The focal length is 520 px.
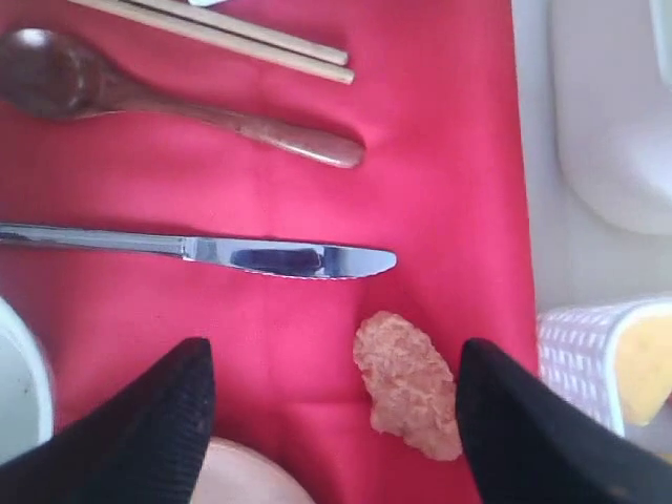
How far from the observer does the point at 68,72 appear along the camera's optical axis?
23.9cm

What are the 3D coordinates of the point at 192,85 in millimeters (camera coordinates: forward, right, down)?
(253, -68, -71)

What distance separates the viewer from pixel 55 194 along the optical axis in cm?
24.6

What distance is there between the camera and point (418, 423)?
0.225 meters

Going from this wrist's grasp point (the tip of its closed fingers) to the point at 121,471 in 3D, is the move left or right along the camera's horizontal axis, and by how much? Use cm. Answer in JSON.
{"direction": "left", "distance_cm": 3.0}

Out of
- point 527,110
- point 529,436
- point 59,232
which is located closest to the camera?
point 529,436

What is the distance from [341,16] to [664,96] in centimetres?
14.9

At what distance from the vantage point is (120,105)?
0.246m

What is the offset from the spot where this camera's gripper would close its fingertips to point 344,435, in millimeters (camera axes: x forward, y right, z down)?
(123, 4, 62)

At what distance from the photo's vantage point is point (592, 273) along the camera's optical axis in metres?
0.259

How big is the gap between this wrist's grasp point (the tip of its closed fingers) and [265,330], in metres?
0.132

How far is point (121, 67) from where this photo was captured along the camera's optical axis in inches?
9.90

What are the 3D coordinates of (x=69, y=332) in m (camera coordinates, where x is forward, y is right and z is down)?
(0.241, -0.122, 0.047)

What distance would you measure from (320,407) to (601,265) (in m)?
0.155

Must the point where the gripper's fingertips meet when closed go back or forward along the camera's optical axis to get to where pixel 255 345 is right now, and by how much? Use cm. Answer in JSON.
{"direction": "forward", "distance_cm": 12.6}

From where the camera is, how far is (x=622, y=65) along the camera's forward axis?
199 millimetres

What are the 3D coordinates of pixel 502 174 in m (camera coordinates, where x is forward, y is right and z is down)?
(0.251, 0.082, -0.027)

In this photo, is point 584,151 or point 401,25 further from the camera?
point 401,25

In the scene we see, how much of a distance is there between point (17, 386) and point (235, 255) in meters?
0.112

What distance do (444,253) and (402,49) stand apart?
10.3cm

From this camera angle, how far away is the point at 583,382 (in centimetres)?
19.4

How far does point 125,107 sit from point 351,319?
147 millimetres

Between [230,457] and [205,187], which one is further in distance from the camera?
[205,187]

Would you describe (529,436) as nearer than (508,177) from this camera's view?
Yes

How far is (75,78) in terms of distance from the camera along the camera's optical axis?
0.239 metres

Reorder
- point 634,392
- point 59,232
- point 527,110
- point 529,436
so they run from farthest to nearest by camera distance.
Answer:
point 527,110
point 59,232
point 634,392
point 529,436

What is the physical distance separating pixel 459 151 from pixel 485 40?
0.057 m
